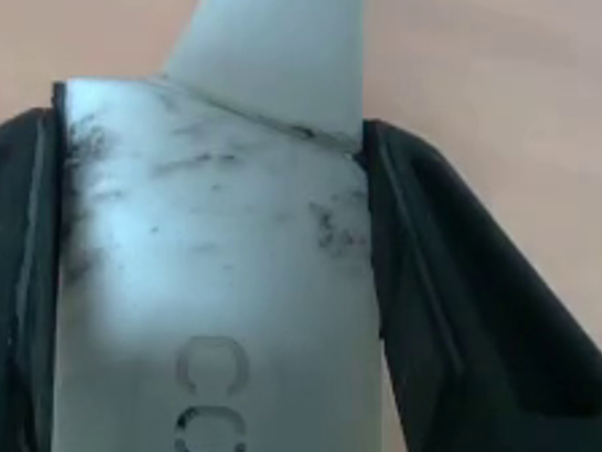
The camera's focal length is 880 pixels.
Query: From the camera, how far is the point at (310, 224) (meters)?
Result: Estimated at 0.116 m.
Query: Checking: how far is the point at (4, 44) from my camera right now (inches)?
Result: About 21.3 in.
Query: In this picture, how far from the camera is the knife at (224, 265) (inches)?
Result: I'd say 4.4 in.
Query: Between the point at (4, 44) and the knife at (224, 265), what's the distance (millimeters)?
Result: roughly 481 mm
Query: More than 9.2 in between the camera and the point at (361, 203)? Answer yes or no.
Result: No.
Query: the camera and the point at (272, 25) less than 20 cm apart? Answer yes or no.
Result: Yes.
